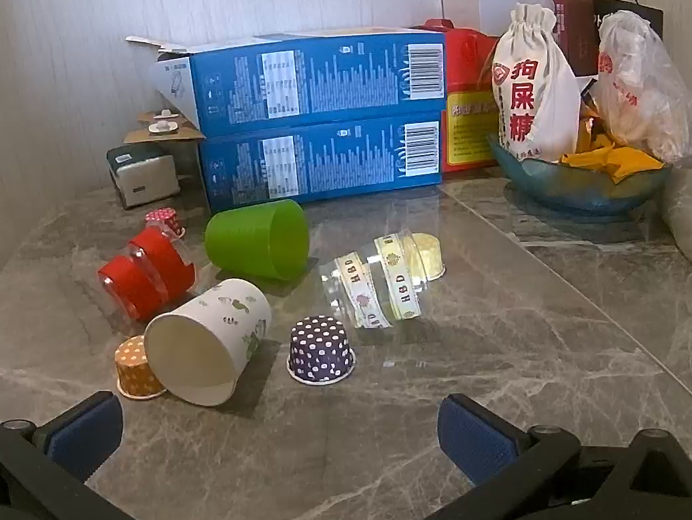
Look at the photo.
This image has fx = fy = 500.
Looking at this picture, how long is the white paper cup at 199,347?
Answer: 9.3 centimetres
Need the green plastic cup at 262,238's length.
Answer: 9.8 centimetres
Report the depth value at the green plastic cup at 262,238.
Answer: 42.9 centimetres
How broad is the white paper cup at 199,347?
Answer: 6.1 centimetres
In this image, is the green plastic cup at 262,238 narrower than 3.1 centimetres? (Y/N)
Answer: N
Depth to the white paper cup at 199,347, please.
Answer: 31.0 centimetres
